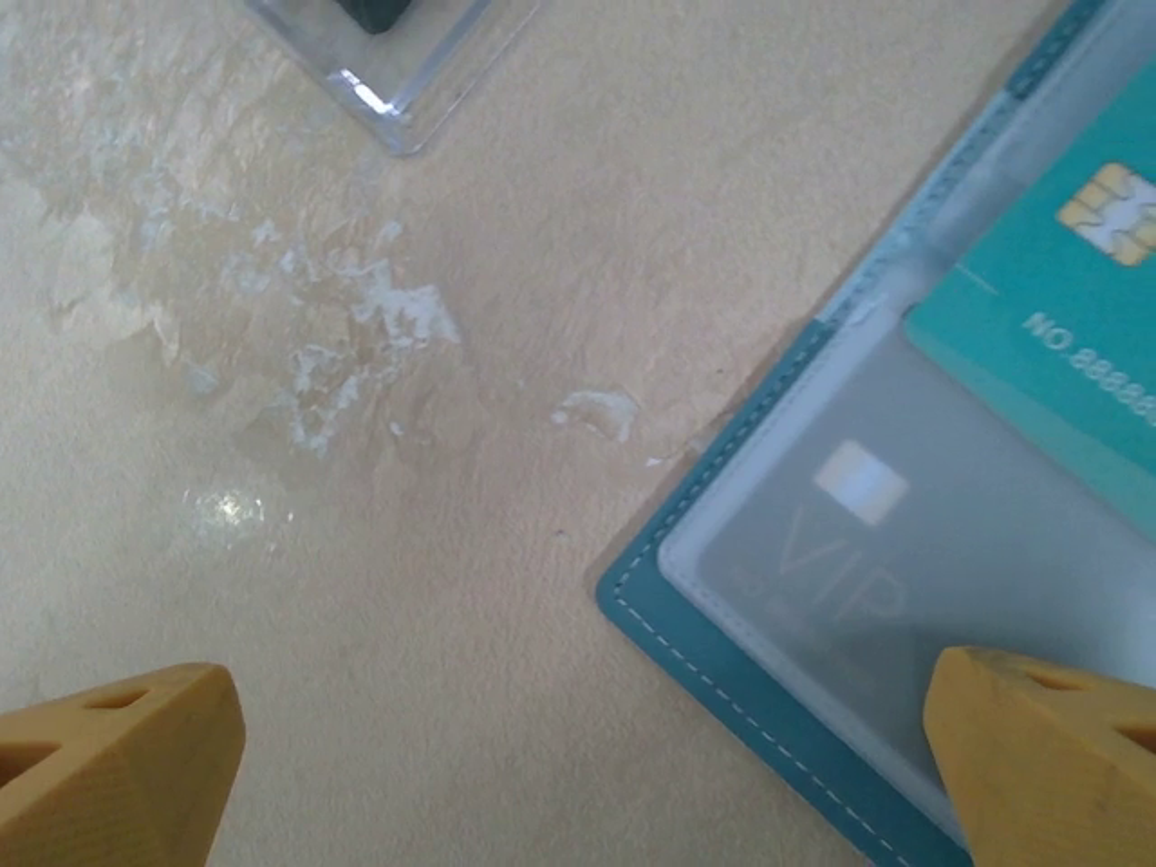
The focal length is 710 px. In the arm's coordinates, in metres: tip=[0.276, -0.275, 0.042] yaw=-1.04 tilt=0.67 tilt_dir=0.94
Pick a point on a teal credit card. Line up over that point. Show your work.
Teal credit card: pixel (1041, 320)
Where the gripper would land: (622, 656)
Offset right in the picture: about 0.062 m
Offset up in the picture: about 0.048 m
Picture right, in the arm's axes = (cos(yaw), sin(yaw)) = (cos(-1.04), sin(-1.04)) = (0.506, -0.862)
Picture up, in the arm's axes = (-sin(yaw), cos(yaw)) = (0.862, 0.506)
Move = offset right * picture right + offset up * picture up = 0.062 * (0.506, -0.862) + 0.048 * (0.862, 0.506) = (0.073, -0.029) m
Target = tip + move = (0.276, -0.275) + (0.073, -0.029) = (0.349, -0.304) m
Distance to move = sqrt(0.073^2 + (-0.029)^2) = 0.079 m
Lined up before moving (within 0.02 m)? 0.079 >= 0.02, so no
